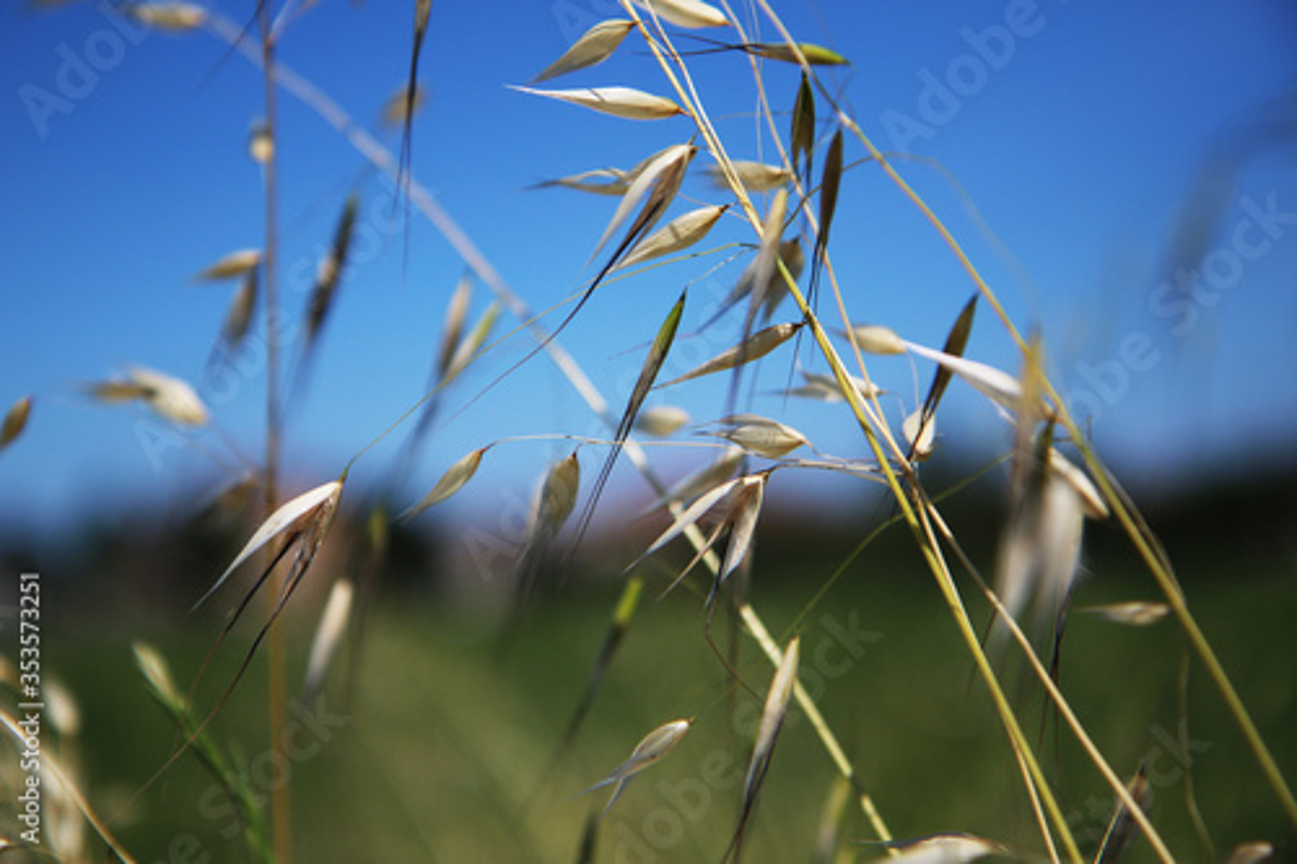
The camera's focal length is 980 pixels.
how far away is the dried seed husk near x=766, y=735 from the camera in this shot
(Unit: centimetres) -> approximately 11.8 cm
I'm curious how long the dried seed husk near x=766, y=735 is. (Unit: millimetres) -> approximately 28 mm
